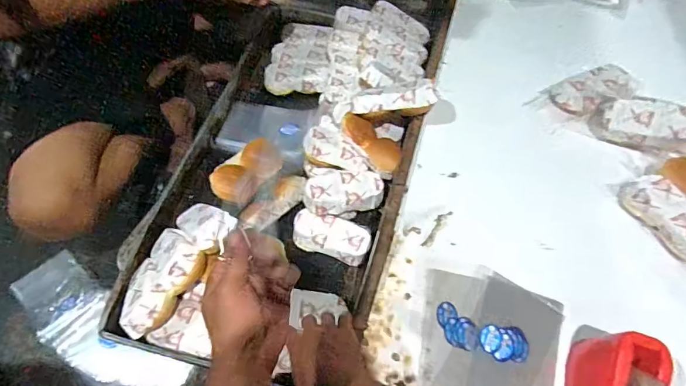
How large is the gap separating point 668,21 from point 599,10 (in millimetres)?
155

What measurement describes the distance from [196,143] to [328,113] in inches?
10.18

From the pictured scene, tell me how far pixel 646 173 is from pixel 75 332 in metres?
1.036

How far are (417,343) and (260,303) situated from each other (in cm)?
27.7

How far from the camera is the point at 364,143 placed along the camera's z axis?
0.778 meters

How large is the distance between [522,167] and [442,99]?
19.4cm

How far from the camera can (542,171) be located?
2.516 ft

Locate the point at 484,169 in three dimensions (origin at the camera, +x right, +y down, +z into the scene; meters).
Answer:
(0.248, -0.042, 0.757)

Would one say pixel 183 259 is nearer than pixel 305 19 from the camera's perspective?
Yes

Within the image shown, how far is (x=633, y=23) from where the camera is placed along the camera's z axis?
1.015 meters

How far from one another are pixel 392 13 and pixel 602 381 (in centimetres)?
79.0

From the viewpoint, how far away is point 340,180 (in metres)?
0.751

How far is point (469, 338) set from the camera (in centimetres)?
58.8

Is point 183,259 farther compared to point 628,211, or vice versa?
point 628,211

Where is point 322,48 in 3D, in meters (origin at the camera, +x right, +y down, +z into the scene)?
(-0.047, -0.336, 1.001)

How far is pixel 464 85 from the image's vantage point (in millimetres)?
855

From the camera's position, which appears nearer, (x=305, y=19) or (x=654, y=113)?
(x=654, y=113)

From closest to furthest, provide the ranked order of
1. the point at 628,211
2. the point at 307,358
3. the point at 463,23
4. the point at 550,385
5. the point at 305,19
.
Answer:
the point at 307,358 → the point at 550,385 → the point at 628,211 → the point at 463,23 → the point at 305,19

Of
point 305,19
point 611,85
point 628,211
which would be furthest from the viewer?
point 305,19

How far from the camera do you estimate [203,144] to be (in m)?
0.830

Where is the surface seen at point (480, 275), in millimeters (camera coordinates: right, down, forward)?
(202, 121, 634)

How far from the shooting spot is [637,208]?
699mm

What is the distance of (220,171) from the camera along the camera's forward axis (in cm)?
78.3
